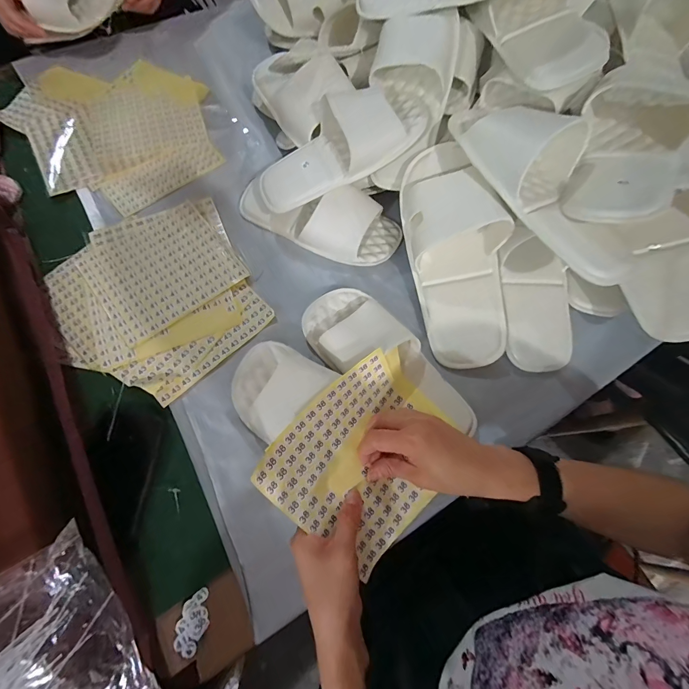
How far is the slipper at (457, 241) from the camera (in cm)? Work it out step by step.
Edge pixels: (439, 144), (490, 364)
Real size across the view ~ 27.1 cm
Apparent size = sqrt((490 - 439)**2 + (364 - 144)**2) = 226 px
Focal length ~ 340 px
Depth = focal length * real size / apparent size = 340 * 27.1 / 226 = 40.8 cm
